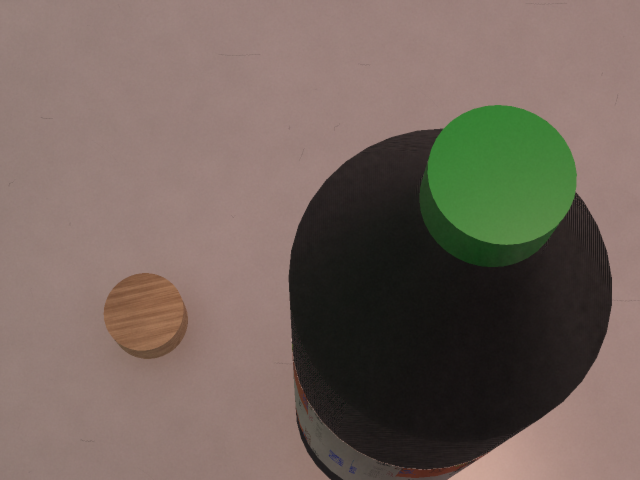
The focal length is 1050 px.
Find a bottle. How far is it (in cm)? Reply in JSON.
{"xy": [443, 297], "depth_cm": 23.7}
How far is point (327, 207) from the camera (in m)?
0.278
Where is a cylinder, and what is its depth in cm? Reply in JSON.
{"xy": [146, 315], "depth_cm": 49.9}
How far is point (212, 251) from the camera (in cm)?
53.0
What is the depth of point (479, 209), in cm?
20.9
